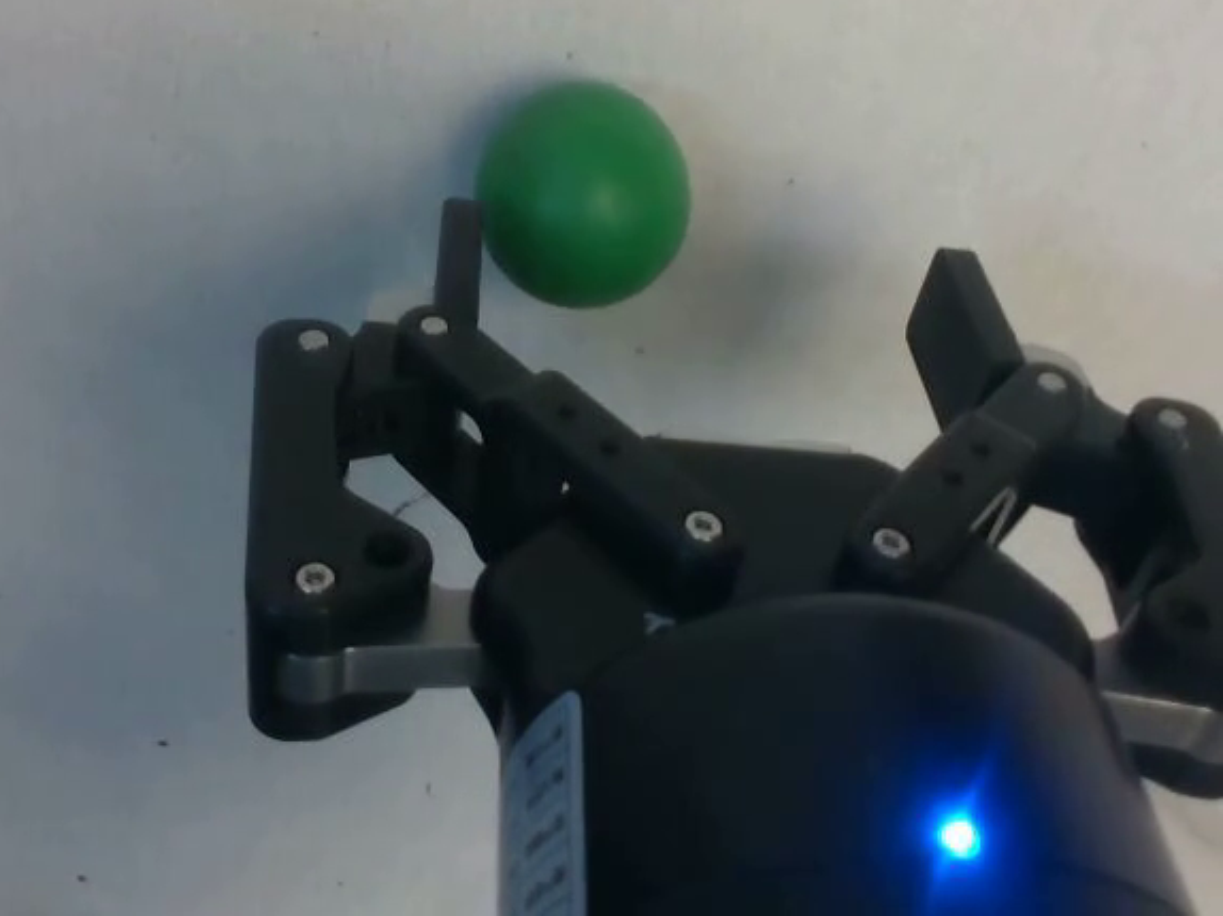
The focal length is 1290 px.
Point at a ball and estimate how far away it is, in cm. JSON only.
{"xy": [584, 192], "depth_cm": 22.9}
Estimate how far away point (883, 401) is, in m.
0.316
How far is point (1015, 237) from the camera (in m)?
0.286
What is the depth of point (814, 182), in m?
0.276
